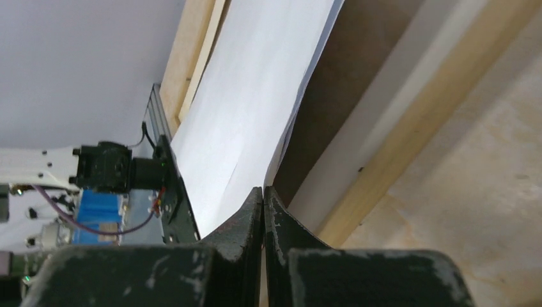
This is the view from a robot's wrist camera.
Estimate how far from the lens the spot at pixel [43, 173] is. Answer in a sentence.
The spot at pixel [43, 173] lies at roughly 17 inches from the camera.

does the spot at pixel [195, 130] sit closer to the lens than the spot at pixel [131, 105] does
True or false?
True.

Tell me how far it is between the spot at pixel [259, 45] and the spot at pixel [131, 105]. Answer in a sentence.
In the real scene, the spot at pixel [259, 45] and the spot at pixel [131, 105] are separated by 22 inches, point to point.

